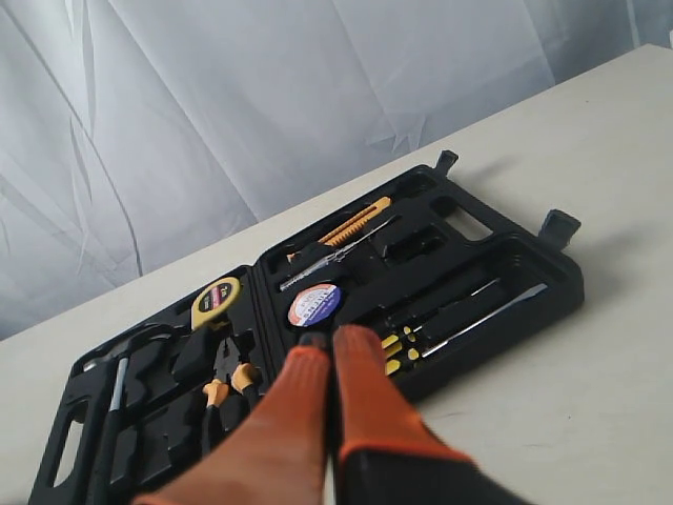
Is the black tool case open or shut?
It is open.
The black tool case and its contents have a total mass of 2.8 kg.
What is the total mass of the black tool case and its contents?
2.8 kg
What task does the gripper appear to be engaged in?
Reaching towards a tool kit.
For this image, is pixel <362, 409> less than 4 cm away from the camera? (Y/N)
N
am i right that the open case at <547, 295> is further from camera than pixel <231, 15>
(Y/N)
N
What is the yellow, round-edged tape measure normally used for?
It is normally used for measuring lengths.
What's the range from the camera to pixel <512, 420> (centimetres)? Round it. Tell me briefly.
The distance between the lens and pixel <512, 420> is 29 cm.
